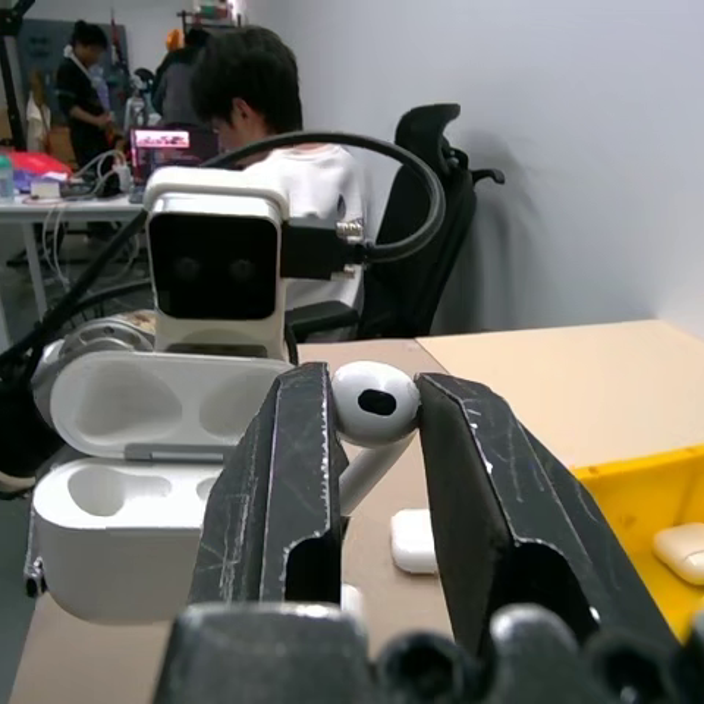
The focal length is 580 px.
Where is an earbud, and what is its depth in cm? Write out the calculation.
Location: (374, 395)
Edge pixels: (370, 361), (384, 445)
Size in the image = √((384 - 370)² + (445 - 361)²) = 85 px
Physical size ≈ 1.5 cm
Distance = focal length · physical size / size in the image = 580 · 1.5 / 85 = 10.2 cm
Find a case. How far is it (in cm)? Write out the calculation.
Location: (156, 421)
Edge pixels: (68, 611), (180, 356)
Size in the image = √((180 - 68)² + (611 - 356)²) = 279 px
Physical size ≈ 6.7 cm
Distance = focal length · physical size / size in the image = 580 · 6.7 / 279 = 13.9 cm
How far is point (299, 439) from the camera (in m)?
0.071
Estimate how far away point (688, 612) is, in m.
0.343
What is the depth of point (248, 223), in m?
0.170
